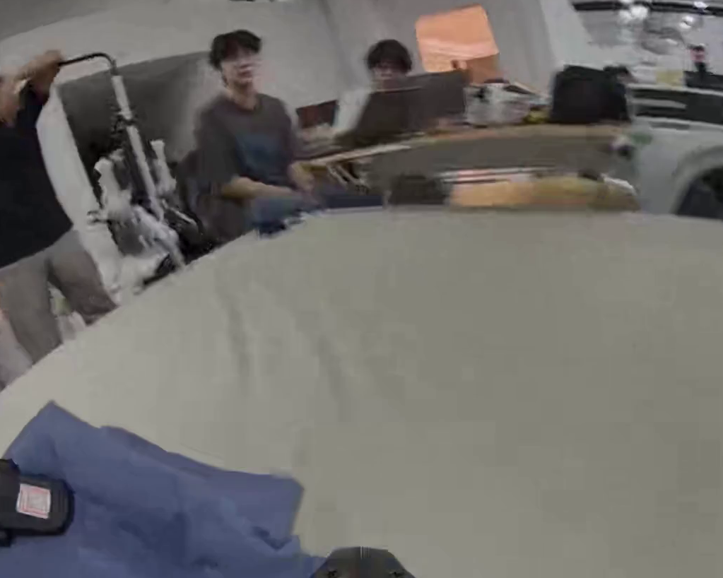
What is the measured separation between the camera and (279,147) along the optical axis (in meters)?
1.639

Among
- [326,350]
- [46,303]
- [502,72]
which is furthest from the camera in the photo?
[502,72]

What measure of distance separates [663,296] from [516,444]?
0.319 m

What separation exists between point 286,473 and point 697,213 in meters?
1.257

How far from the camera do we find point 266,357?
466mm

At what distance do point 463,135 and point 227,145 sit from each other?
3.026 ft

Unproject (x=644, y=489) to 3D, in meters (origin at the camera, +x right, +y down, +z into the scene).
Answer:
(0.185, 0.118, 0.194)

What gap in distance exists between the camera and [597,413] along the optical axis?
268 millimetres

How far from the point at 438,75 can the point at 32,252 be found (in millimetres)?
1583

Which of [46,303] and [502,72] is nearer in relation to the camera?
[46,303]

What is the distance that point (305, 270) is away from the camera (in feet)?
2.384

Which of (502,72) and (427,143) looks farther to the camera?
(502,72)

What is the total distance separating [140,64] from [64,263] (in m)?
3.821

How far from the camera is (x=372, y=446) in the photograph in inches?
11.49

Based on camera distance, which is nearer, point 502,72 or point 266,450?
point 266,450

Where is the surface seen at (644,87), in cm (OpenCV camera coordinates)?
(75.3, -59.9, 85.3)

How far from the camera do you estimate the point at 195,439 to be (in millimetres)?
348

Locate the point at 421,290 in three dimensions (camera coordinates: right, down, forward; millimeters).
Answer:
(82, 0, 547)

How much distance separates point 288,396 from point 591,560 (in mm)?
299

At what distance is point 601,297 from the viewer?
43.3 cm

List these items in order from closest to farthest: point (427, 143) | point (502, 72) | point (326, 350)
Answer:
point (326, 350), point (427, 143), point (502, 72)

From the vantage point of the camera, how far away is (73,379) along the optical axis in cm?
55.8

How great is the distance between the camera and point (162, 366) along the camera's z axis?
50.9cm
